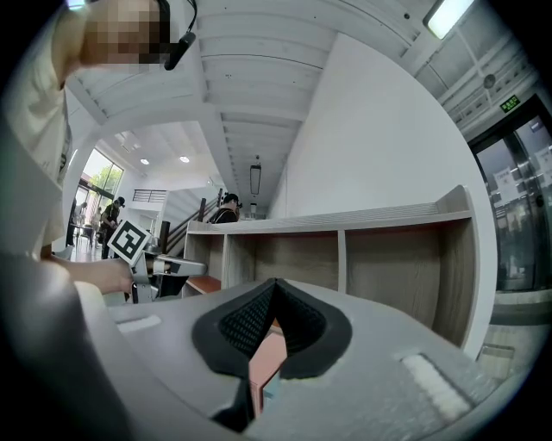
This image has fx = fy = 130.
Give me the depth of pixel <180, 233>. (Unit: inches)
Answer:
127.9in.
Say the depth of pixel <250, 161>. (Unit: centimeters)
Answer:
249.5cm.
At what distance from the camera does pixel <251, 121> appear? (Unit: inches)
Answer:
63.2in.
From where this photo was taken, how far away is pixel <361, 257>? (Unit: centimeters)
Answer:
28.3cm.
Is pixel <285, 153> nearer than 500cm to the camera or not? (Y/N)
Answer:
Y.
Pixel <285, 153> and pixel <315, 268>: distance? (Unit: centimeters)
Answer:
228.5cm.
